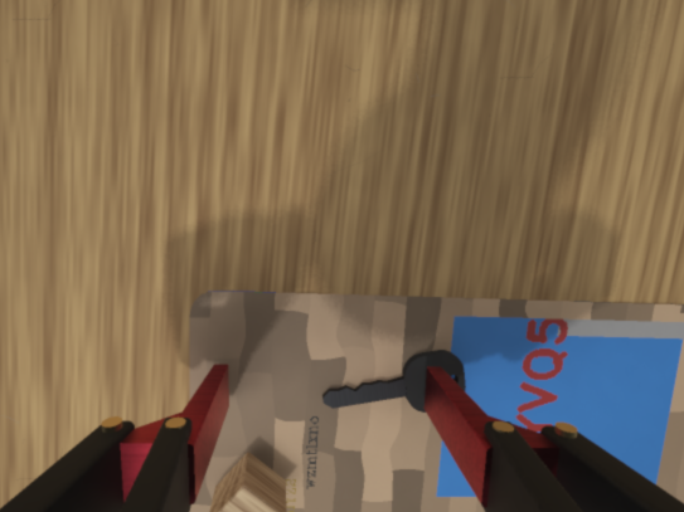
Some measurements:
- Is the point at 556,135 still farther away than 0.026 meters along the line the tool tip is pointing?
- no
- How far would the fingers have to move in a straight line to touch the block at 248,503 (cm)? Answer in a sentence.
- The block at 248,503 lies roughly 4 centimeters from the fingertips.
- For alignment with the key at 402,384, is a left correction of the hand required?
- no
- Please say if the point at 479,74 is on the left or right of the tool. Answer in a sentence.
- The point at 479,74 lies to the gripper's right.
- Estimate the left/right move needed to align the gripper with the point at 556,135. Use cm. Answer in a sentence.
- The lateral shift required before the jaws line up with the point at 556,135 is 8 centimeters right.
